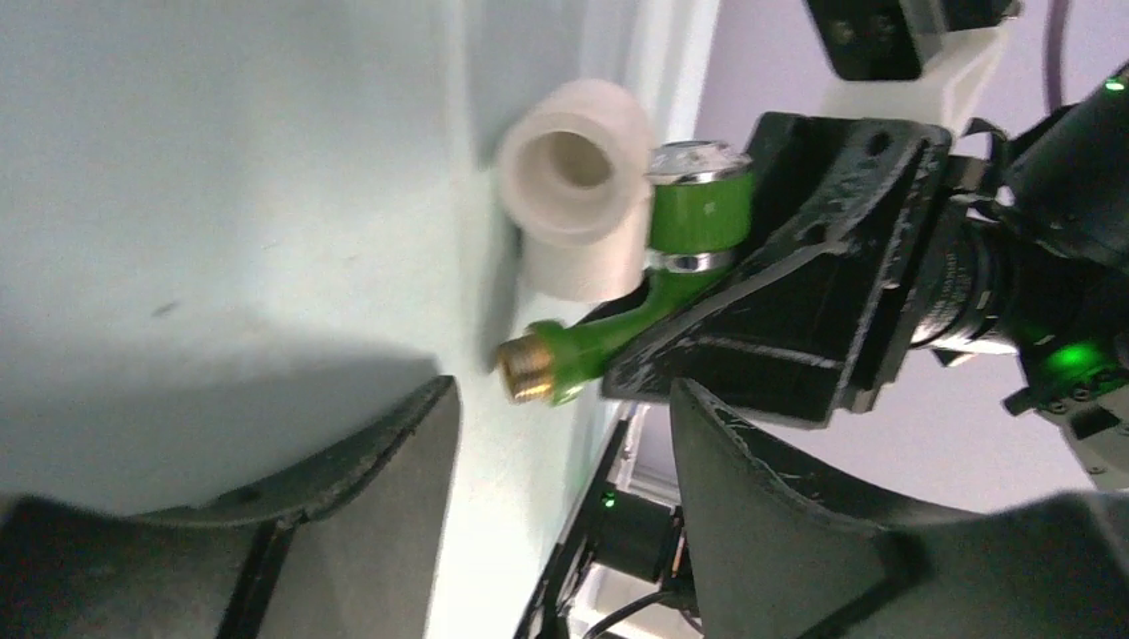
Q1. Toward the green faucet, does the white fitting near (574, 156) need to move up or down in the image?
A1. down

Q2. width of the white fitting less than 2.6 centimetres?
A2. no

